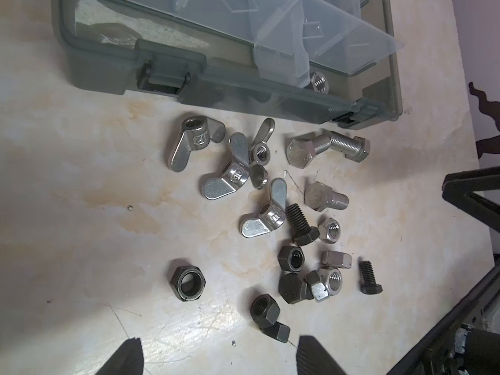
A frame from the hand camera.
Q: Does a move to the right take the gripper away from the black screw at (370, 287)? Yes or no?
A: No
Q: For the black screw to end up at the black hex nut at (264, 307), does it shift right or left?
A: Left
